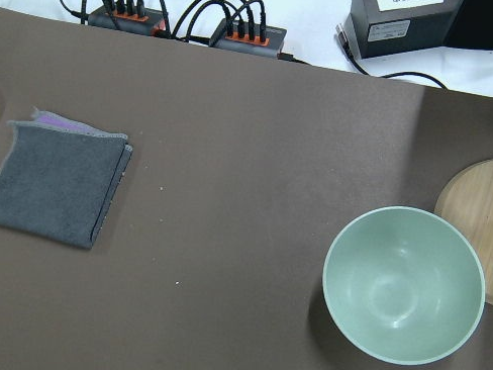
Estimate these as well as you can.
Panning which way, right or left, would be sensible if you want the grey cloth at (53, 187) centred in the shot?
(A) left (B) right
(A) left
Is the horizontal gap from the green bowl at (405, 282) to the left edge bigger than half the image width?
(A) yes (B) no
(A) yes
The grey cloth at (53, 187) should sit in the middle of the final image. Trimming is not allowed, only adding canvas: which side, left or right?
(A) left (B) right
(A) left
